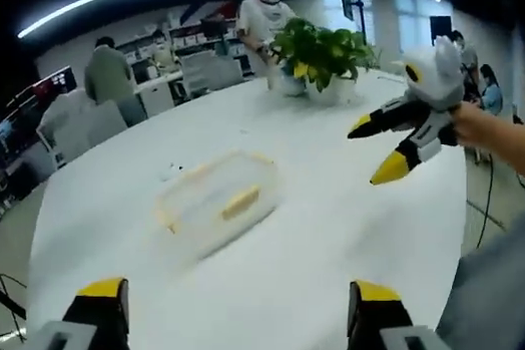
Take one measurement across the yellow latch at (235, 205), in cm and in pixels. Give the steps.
Real size ≈ 6.9 cm
Opposite edges: (221, 215), (259, 190)
Size in pixels = √((259 - 221)² + (215 - 190)²) = 45 px
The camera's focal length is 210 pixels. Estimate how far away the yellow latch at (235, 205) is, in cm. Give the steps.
Depth = focal length × real size / size in pixels = 210 × 6.9 / 45 = 32.2 cm
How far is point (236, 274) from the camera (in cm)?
27.0
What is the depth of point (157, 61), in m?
3.805
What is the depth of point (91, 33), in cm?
291.9
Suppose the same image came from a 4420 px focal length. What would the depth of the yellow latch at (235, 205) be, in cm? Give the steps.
Depth = focal length × real size / size in pixels = 4420 × 6.9 / 45 = 677.7 cm
